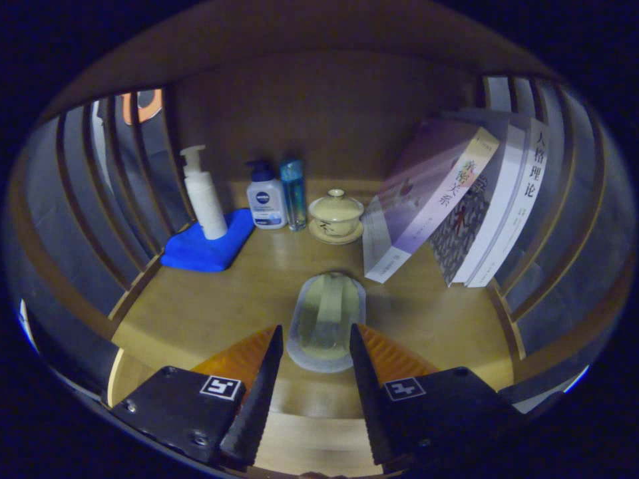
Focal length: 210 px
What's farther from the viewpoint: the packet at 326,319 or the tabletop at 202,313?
The tabletop, by depth.
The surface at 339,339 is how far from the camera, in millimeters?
I'd estimate 163 millimeters.
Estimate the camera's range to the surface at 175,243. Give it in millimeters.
Somewhere near 300 millimeters.
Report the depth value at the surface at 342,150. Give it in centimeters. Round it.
It's roughly 31 centimeters from the lens.
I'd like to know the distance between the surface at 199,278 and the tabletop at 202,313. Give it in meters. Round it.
About 0.07 meters apart.
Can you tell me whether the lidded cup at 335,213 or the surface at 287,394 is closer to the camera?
The surface at 287,394 is nearer.
